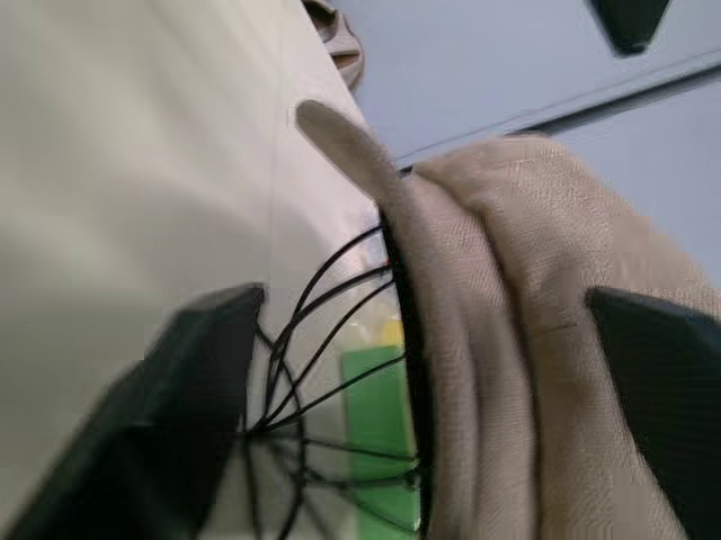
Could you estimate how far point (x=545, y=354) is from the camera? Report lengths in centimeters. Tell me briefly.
In camera coordinates, point (x=545, y=354) has a depth of 10.6 centimeters.
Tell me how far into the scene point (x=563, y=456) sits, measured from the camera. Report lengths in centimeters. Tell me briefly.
The camera sees point (x=563, y=456) at a depth of 9.6 centimeters.
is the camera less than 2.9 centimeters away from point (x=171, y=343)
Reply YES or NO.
NO.
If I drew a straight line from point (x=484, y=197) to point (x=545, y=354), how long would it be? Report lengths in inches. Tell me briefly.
The distance of point (x=484, y=197) from point (x=545, y=354) is about 1.9 inches.
